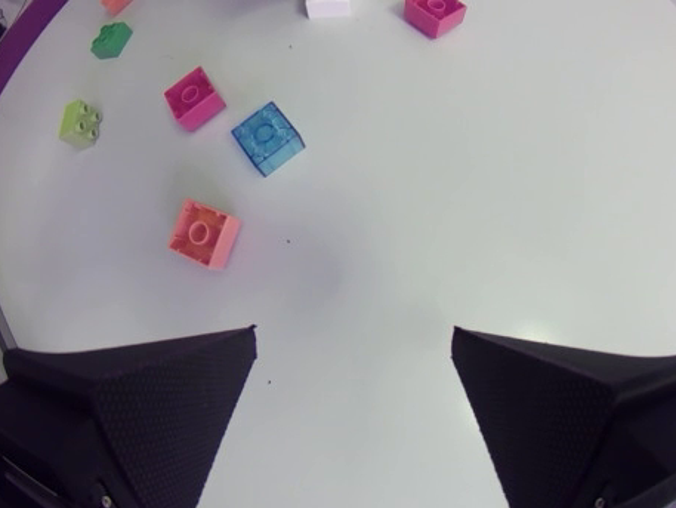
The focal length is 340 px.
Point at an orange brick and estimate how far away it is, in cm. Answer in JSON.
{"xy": [204, 233], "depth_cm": 18.3}
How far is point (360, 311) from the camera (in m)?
0.186
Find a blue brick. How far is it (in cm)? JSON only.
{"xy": [269, 136], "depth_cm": 18.0}
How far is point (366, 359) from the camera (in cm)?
18.3
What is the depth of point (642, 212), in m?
0.184
